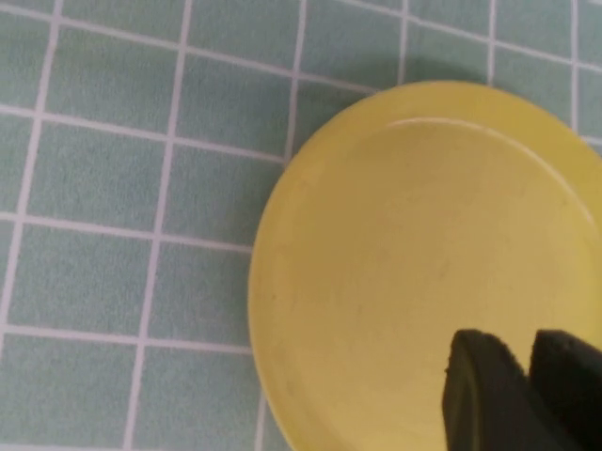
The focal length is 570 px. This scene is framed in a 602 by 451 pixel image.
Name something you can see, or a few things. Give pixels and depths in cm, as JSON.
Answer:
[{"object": "yellow plate", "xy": [414, 244], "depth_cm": 24.7}]

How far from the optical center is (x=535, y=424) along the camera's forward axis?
0.078 m

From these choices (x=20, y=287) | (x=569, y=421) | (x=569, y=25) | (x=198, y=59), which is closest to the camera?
(x=569, y=421)

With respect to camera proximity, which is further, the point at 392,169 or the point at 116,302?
the point at 392,169

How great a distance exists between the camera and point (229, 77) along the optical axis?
23.9 cm

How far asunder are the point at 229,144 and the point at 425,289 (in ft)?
0.339

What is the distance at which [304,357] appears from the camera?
22.6cm

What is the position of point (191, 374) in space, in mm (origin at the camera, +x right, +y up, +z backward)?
(-39, -53, -215)

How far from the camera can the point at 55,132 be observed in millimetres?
218

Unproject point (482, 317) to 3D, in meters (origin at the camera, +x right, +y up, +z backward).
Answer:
(0.081, -0.036, -0.248)

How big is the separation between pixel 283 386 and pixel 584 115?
0.200 metres

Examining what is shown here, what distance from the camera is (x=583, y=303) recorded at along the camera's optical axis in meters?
0.263

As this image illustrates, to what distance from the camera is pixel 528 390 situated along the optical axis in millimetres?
88

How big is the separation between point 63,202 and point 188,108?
0.200 feet

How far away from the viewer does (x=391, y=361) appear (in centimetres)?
23.5

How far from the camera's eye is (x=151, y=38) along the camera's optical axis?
234mm

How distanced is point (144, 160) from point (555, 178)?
0.186m

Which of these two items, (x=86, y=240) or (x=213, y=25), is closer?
(x=86, y=240)
